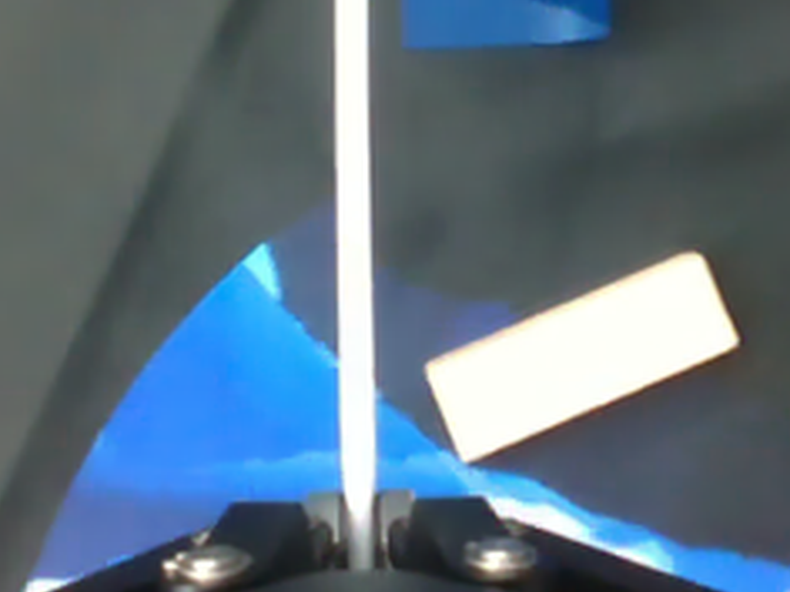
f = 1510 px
**Teleop here, how wide is the small wooden block seen at x=587, y=352 so I can set the jaws? Roughly is fine.**
3cm

**Length of the small wooden block seen at x=587, y=352 (longest side)? Roughly is fine.**
7cm

